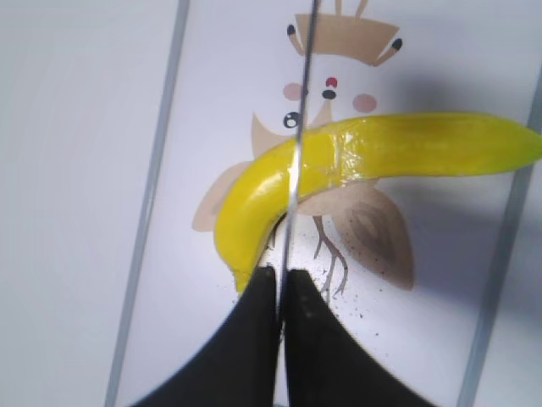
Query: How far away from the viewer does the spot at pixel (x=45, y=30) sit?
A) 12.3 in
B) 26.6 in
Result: A
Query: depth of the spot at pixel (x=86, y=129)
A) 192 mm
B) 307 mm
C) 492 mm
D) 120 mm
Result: B
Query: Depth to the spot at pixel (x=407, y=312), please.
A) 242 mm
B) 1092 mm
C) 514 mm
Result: A
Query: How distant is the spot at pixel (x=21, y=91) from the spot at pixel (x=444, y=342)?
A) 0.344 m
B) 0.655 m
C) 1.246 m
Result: A
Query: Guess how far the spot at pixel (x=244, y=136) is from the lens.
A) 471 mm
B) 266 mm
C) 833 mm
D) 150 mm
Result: B
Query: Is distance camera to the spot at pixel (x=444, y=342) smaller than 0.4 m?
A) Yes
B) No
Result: A
